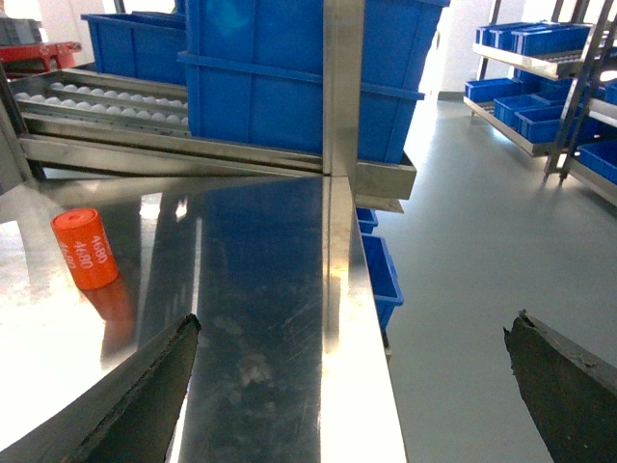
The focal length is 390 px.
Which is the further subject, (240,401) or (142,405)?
(240,401)

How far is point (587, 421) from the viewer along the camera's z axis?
7.4 cm

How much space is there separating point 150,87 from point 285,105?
0.591 m

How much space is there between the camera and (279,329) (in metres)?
0.396

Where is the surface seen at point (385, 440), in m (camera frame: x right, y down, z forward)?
(0.054, 0.152, 0.293)

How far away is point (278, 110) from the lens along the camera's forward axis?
781 millimetres

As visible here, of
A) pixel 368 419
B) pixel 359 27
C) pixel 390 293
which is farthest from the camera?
pixel 390 293

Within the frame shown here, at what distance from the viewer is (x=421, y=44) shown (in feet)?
2.316

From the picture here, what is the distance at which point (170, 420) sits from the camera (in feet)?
0.296

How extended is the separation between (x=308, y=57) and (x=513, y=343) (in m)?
0.731

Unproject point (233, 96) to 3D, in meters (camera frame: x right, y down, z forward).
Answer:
(-0.160, -0.288, 0.772)

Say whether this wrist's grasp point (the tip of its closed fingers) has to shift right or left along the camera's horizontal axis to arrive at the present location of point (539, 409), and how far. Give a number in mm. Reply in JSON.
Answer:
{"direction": "right", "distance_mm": 41}

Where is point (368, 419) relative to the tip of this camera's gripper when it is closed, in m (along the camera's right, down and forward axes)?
(0.035, 0.120, 0.207)

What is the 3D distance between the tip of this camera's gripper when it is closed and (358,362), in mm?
276

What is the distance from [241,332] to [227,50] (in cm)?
57.3

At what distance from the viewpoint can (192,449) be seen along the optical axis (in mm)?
287

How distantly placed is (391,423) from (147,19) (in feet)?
4.561

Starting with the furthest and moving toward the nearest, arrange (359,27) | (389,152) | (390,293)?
1. (390,293)
2. (389,152)
3. (359,27)

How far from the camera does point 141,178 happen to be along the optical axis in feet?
2.466

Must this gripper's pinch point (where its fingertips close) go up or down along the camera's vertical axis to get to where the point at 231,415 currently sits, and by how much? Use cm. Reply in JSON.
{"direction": "down", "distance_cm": 11.8}

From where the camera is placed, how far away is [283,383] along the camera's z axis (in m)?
0.338

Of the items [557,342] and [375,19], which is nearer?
[557,342]

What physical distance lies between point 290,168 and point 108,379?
741mm

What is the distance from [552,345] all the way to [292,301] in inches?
14.31

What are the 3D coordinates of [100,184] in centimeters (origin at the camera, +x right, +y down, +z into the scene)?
(-40.2, -10.6, 72.8)

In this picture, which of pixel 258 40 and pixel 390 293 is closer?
pixel 258 40

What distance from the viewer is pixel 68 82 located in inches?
44.28
